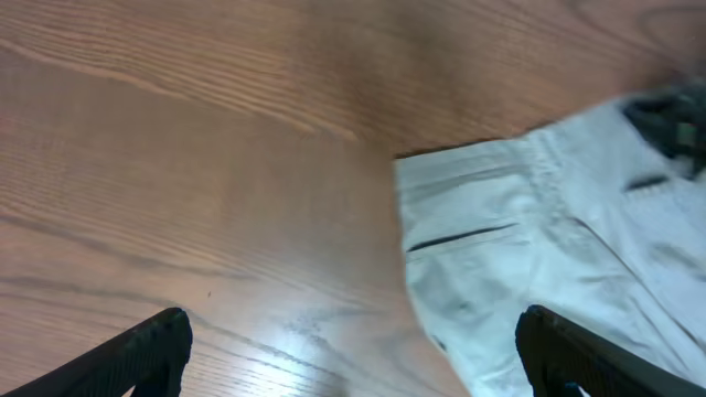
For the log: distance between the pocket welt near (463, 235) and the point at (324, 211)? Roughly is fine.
Approximately 16 centimetres.
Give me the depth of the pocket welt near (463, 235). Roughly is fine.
42 centimetres.
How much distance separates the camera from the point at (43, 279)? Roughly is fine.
About 40 centimetres from the camera.
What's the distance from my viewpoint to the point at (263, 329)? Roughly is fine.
About 40 centimetres from the camera.
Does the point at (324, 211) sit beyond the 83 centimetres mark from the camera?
No.
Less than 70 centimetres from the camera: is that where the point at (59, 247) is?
Yes.
